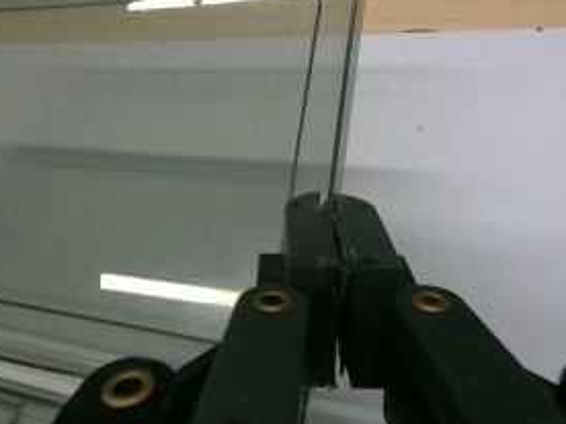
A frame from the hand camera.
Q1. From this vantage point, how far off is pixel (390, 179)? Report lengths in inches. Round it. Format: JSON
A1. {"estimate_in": 7}

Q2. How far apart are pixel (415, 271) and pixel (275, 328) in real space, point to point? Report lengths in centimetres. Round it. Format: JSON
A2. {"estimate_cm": 10}

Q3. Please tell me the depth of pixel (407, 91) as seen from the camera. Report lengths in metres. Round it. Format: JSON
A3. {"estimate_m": 0.20}

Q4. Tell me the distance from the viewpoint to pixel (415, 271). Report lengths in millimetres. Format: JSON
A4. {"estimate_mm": 149}

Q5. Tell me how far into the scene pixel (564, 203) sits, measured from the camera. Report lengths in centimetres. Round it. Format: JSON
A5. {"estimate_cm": 15}

